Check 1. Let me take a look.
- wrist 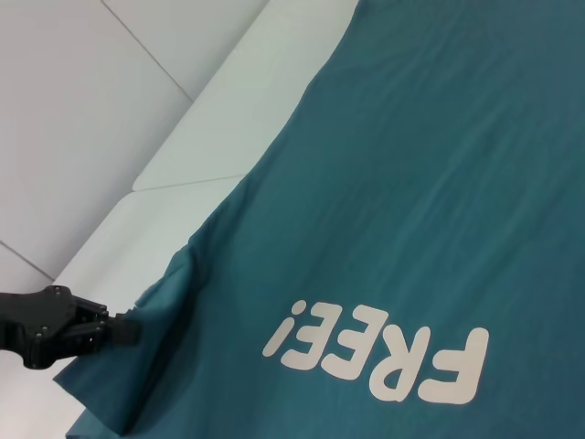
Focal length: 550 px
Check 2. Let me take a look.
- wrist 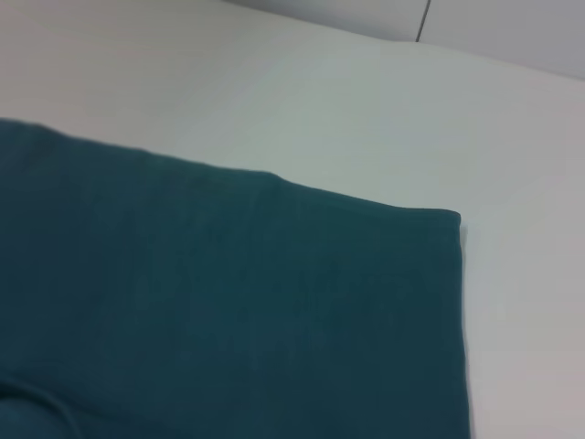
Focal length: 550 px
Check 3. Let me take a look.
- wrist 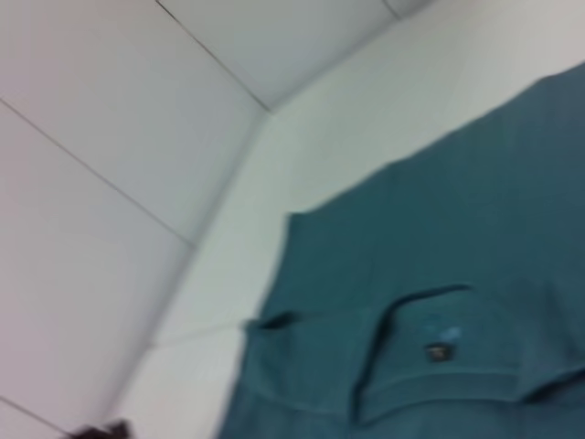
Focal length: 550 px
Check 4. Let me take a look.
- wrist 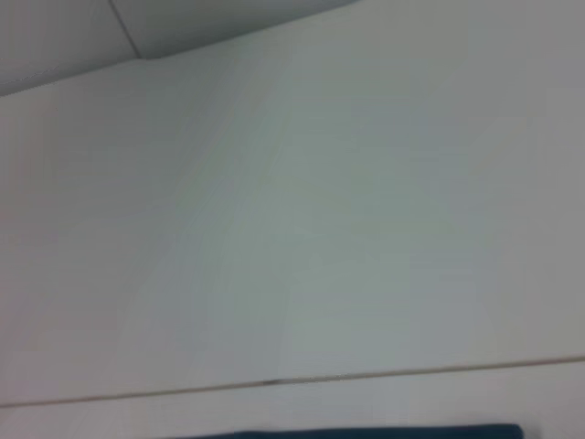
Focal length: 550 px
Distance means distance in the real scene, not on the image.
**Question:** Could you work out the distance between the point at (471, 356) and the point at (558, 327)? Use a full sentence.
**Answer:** The Euclidean distance from the point at (471, 356) to the point at (558, 327) measures 0.054 m.

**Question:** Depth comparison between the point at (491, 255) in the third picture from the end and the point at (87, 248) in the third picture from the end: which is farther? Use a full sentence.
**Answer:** Comparing the point at (87, 248) in the third picture from the end and the point at (491, 255) in the third picture from the end, the more distant object is the point at (491, 255) in the third picture from the end.

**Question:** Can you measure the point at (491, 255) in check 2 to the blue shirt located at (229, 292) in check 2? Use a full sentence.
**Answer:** Taking depth into account, the point at (491, 255) in check 2 and the blue shirt located at (229, 292) in check 2 are 0.208 m apart.

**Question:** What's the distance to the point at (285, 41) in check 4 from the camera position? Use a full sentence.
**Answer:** The point at (285, 41) in check 4 has a depth from the camera of 0.769 m.

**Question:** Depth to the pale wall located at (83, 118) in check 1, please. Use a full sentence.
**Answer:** The z-distance from the camera to the pale wall located at (83, 118) in check 1 is 0.873 m.

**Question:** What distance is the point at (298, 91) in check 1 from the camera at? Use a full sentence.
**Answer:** The point at (298, 91) in check 1 is at a depth of 0.727 m.

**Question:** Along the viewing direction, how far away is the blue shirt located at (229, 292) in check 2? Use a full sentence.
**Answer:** The blue shirt located at (229, 292) in check 2 lies at roughly 0.360 m from the camera.

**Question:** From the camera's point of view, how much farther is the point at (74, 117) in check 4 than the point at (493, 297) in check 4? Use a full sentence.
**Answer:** The distance from the camera to the point at (74, 117) in check 4 minus the distance to the point at (493, 297) in check 4 comes out to 0.449 m.

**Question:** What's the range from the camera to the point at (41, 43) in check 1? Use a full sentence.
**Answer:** As far as I can tell, the point at (41, 43) in check 1 is 0.831 m from the camera.

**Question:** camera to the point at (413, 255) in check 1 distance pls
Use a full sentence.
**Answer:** Relative to the camera, the point at (413, 255) in check 1 sits at a depth of 0.392 m.

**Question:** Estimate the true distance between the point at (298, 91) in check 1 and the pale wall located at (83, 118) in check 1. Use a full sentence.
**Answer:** A string stretched from the point at (298, 91) in check 1 to the pale wall located at (83, 118) in check 1 would measure 0.368 m.

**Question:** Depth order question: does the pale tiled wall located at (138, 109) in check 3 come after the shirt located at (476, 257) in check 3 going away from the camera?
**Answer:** Yes

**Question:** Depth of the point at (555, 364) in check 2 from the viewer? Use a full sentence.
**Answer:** Seen from the camera, the point at (555, 364) in check 2 lies at a depth of 0.351 m.

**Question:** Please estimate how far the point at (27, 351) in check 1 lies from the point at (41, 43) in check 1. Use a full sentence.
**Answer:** The 3D distance between the point at (27, 351) in check 1 and the point at (41, 43) in check 1 comes to 0.583 m.

